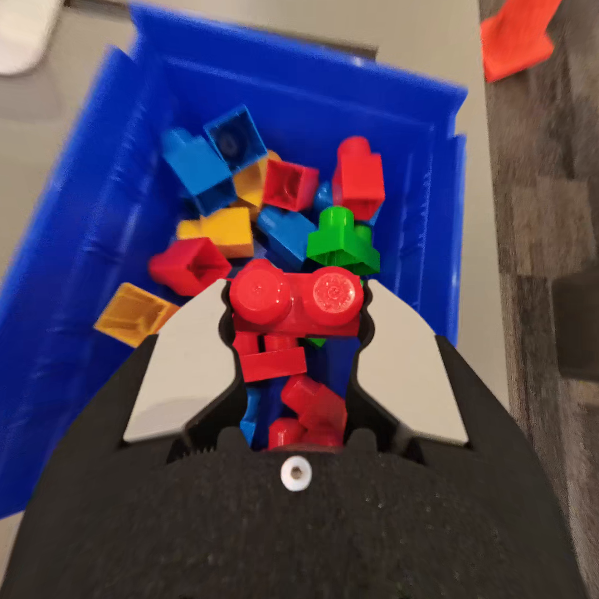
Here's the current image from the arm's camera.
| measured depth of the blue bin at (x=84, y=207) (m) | 0.138 |
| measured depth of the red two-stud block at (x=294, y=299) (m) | 0.120 |
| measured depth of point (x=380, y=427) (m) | 0.067 |
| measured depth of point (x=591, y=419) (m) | 0.981 |
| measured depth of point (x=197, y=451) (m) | 0.065 |
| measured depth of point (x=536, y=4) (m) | 1.016 |
